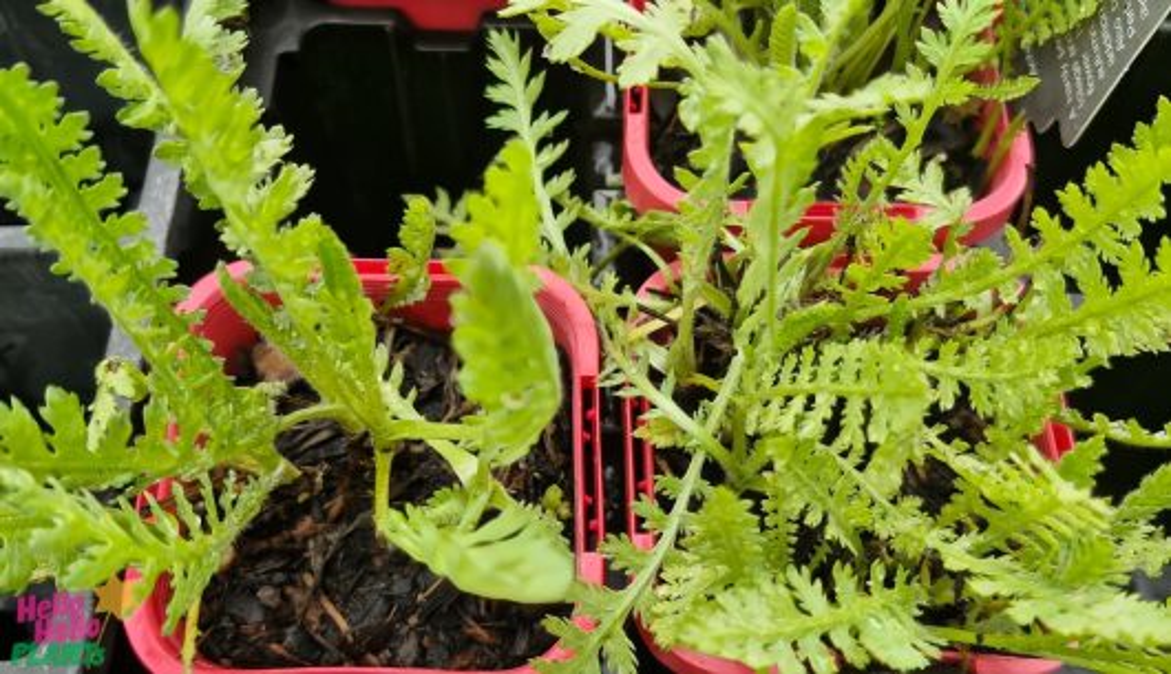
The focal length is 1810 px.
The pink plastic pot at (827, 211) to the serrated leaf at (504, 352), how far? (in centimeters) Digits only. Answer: 17.8
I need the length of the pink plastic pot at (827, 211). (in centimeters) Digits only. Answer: 9.9
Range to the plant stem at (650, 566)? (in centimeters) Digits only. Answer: 36.7
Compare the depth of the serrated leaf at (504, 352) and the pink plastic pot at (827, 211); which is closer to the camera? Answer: serrated leaf
